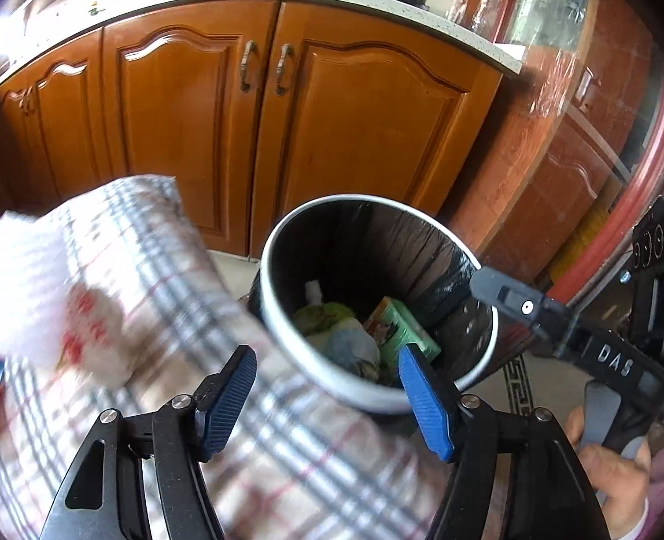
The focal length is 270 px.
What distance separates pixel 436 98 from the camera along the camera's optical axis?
434 millimetres

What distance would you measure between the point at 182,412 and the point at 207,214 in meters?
0.713

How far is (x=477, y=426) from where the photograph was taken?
60mm

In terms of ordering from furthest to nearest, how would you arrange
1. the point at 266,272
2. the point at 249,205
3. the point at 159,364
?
the point at 249,205 → the point at 266,272 → the point at 159,364

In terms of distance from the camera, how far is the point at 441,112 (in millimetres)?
455

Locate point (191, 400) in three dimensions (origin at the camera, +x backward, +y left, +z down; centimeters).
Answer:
(-7.1, 4.5, 4.1)

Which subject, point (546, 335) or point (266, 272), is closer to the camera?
point (546, 335)

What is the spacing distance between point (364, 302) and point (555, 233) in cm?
50.8

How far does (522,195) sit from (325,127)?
42.0 centimetres

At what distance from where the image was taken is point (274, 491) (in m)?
0.107

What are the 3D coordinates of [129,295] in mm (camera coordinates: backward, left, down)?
(-157, 147, 17)

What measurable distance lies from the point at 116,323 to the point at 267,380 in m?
0.093

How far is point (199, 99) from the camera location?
45.2cm

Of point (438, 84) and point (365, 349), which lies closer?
point (365, 349)

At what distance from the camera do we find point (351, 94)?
0.452 m

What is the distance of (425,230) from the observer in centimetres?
27.9

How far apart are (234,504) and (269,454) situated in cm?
3.7

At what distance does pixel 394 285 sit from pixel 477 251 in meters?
0.344

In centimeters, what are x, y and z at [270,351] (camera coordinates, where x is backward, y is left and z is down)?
(-15.8, 3.8, 5.0)

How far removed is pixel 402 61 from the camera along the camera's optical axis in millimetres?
389

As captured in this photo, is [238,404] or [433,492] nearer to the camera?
[238,404]

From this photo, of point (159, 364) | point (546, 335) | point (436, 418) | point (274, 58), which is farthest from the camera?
point (274, 58)

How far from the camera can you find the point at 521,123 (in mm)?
415
